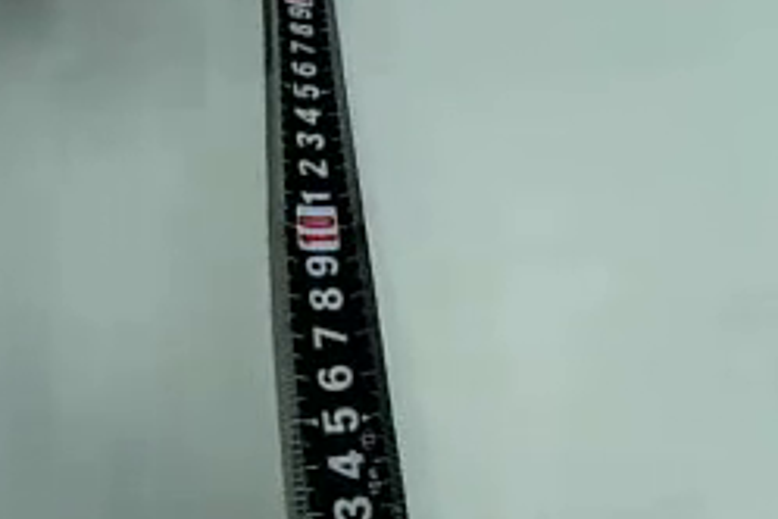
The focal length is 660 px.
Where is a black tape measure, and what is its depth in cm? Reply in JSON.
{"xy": [339, 448], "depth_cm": 13.8}
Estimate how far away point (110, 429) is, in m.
0.15
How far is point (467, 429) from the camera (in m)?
0.15
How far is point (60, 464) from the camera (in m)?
0.15
